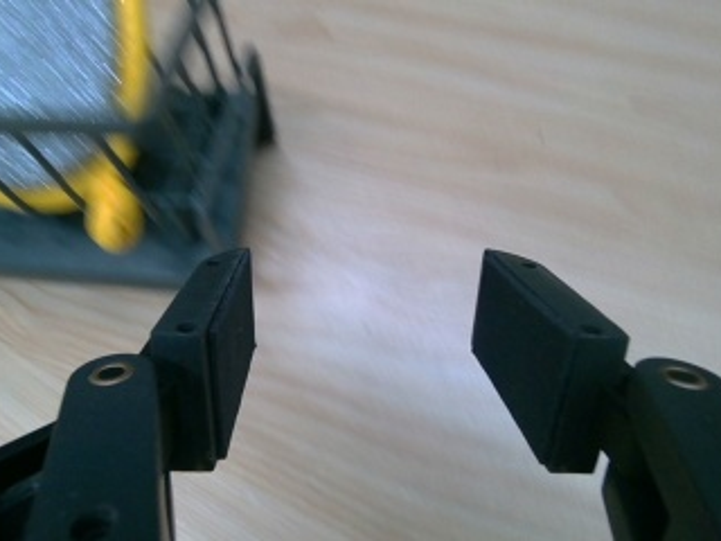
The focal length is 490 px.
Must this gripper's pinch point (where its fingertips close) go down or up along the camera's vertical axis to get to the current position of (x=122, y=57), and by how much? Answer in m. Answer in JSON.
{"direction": "up", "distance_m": 0.084}

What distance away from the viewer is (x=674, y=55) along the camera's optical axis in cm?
27.7

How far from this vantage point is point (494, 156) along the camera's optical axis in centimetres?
24.7

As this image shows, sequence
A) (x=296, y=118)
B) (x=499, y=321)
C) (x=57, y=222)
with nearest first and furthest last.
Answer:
(x=499, y=321) < (x=57, y=222) < (x=296, y=118)

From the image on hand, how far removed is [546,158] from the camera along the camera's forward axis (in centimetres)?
24.5

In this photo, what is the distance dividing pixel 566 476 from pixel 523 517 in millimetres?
21

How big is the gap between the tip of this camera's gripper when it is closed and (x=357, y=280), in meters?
0.103

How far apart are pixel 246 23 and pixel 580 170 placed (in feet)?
0.732

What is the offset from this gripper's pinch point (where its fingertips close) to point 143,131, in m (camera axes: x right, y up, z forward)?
(-0.068, 0.049, 0.034)

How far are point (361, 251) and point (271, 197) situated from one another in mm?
56

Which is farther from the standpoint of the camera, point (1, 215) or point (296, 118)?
point (296, 118)

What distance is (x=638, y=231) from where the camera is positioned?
221mm

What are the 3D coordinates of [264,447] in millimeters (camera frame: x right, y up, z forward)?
(-36, -67, 183)

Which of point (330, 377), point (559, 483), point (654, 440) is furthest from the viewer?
point (330, 377)

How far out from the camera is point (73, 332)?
0.689ft

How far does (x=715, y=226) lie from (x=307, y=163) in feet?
0.610

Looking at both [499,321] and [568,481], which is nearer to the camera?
[499,321]

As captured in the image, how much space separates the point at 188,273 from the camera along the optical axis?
0.673 feet

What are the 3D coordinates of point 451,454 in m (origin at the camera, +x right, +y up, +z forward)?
(0.033, -0.066, 0.180)

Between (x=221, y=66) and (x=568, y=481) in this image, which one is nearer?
(x=568, y=481)

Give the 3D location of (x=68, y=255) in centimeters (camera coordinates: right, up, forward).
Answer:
(-13.2, 0.7, 21.2)

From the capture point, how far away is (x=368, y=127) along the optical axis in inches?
10.33

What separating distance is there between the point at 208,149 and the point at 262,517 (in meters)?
0.149

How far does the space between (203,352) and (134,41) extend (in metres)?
0.150

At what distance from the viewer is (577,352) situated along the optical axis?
7.6cm

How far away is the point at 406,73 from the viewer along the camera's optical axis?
28.2 centimetres

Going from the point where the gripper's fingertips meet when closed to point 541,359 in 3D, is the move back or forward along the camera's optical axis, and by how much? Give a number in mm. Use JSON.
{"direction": "back", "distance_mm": 29}
